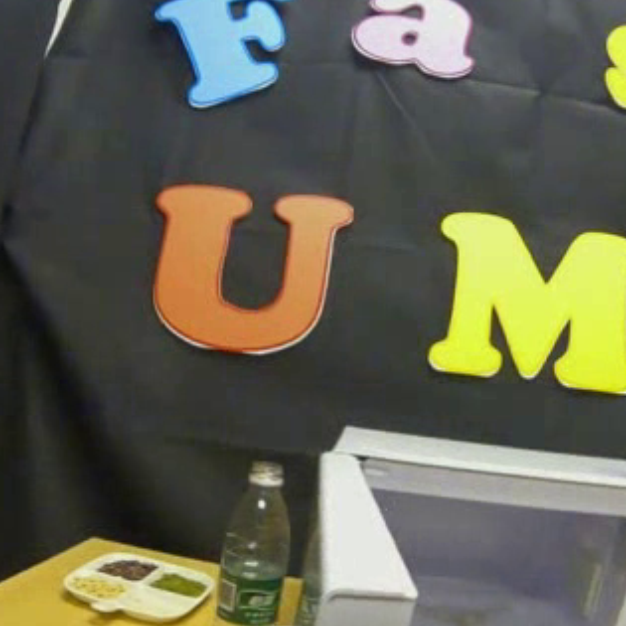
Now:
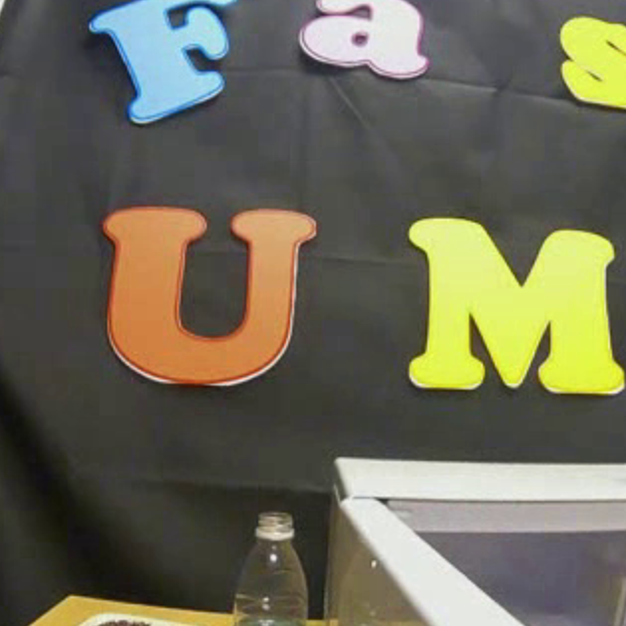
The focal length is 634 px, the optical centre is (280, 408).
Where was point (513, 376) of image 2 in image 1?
[529, 368]
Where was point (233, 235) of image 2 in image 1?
[276, 216]
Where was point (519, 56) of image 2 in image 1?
[564, 61]
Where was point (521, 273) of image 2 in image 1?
[547, 270]
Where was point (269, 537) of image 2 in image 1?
[260, 483]
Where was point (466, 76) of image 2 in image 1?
[510, 78]
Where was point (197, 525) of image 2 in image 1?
[218, 481]
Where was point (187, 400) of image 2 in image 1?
[220, 365]
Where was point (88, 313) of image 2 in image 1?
[136, 279]
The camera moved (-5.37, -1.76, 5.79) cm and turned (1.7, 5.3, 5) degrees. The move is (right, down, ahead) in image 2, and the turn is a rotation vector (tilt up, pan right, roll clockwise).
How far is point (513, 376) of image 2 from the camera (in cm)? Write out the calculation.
In image 1: (529, 368)
Lens distortion: too large to triangulate
Depth by eye: about 86.7 cm
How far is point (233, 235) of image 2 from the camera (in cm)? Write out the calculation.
In image 1: (276, 216)
Lens distortion: too large to triangulate
Depth by eye: about 87.9 cm
